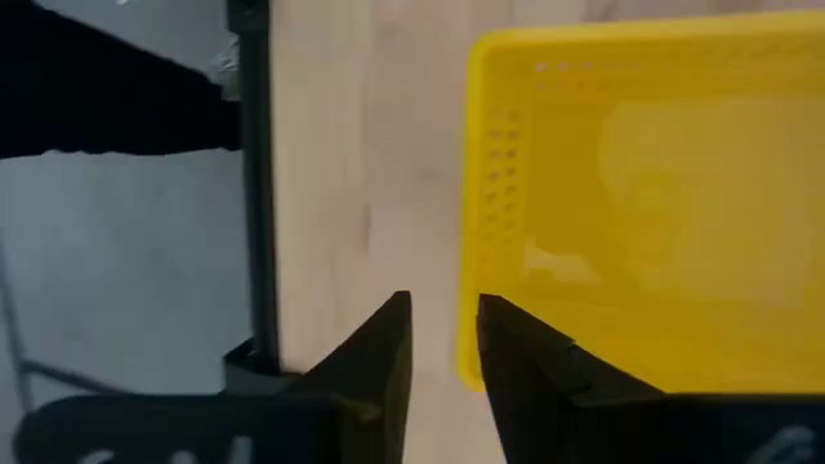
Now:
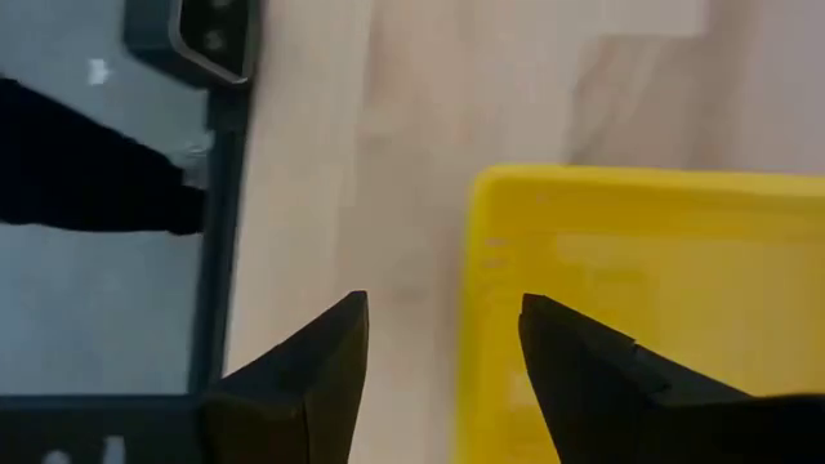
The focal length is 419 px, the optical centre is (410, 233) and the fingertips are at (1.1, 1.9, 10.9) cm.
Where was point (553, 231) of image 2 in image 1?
[557, 100]
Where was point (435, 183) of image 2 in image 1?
[450, 63]
